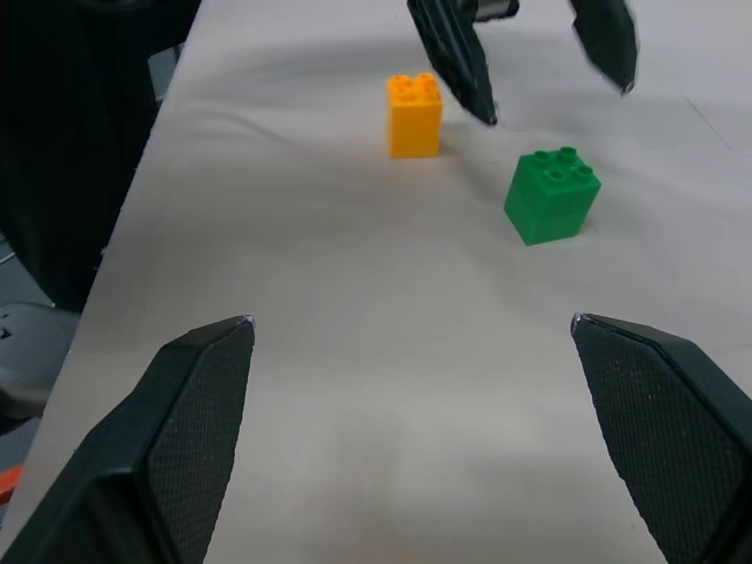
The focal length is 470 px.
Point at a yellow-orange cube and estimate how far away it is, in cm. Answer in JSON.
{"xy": [415, 114], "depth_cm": 26.7}
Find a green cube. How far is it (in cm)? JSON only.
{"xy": [554, 195], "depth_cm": 22.1}
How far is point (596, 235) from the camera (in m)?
0.25
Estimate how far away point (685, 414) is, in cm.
6.7
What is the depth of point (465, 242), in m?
0.24
